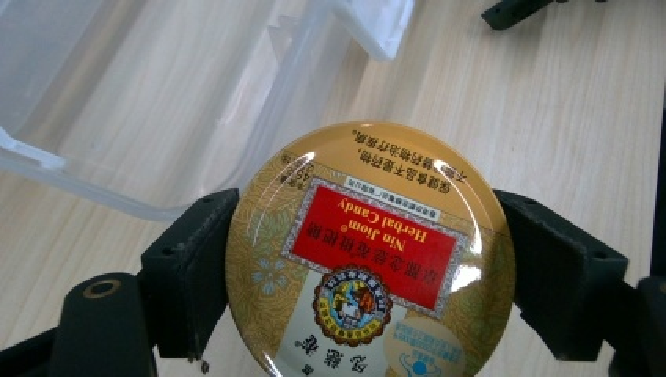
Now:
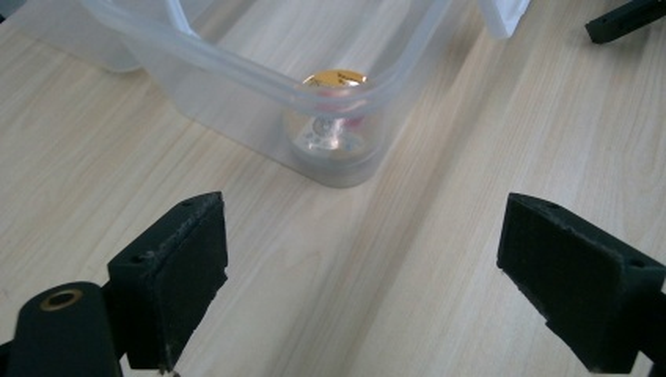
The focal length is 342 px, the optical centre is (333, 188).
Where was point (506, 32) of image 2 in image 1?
[387, 55]
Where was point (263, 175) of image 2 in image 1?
hidden
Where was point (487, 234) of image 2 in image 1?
hidden
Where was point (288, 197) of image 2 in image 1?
hidden
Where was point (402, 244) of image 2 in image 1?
hidden
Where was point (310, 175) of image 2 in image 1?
hidden
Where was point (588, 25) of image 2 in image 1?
[484, 15]
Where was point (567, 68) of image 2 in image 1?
[469, 62]
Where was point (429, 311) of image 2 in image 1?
hidden
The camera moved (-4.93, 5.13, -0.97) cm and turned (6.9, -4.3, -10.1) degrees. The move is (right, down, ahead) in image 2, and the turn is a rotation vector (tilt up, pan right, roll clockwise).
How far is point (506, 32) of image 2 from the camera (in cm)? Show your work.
Match in image 1: (387, 55)
Lens distortion: small
Corrected for the turn = (387, 55) rotated by (-6.9, 4.3, 10.1) degrees = (430, 112)
Shift in y = 112 - 32 = 80 px
Pixels from centre = 112 - 188 = -76 px
Depth = (focal length · move down - pixels from centre · move ahead) / shift = (342 · 5.13 - (-76) · (-0.97)) / 80 = (1754.46 - 73.72) / 80 = 1680.74 / 80 = 21.0 cm
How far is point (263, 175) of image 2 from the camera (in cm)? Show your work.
Match in image 1: hidden, so can't triangulate
Depth ≈ 23.8 cm
